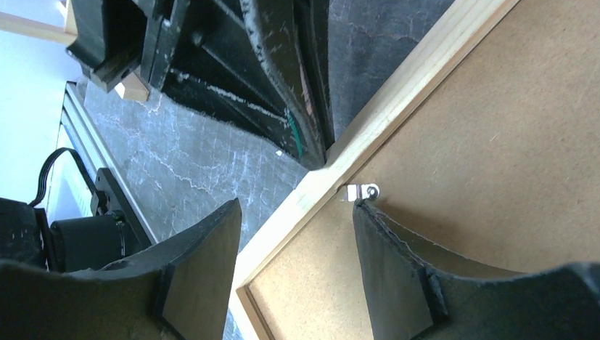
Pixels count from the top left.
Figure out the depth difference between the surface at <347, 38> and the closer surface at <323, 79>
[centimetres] 4.2 cm
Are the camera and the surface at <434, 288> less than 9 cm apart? Yes
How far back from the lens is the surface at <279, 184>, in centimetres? 20.3 cm
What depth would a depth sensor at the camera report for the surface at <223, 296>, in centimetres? 11.5 cm
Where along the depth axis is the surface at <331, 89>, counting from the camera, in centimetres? 17.5 cm
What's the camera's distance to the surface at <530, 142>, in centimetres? 11.0 cm
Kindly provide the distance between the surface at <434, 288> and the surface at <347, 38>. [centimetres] 14.2 cm
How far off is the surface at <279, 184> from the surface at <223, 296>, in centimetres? 9.6 cm
